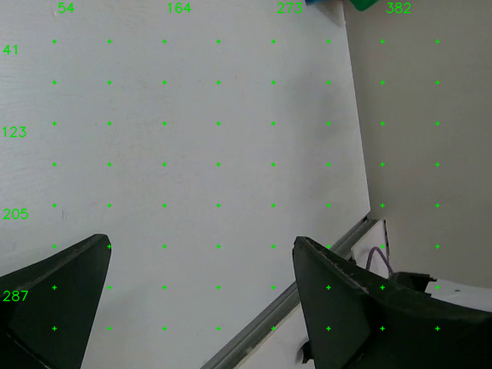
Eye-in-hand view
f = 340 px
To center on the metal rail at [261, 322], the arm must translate right.
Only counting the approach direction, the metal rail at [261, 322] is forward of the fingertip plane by 3.1 inches.
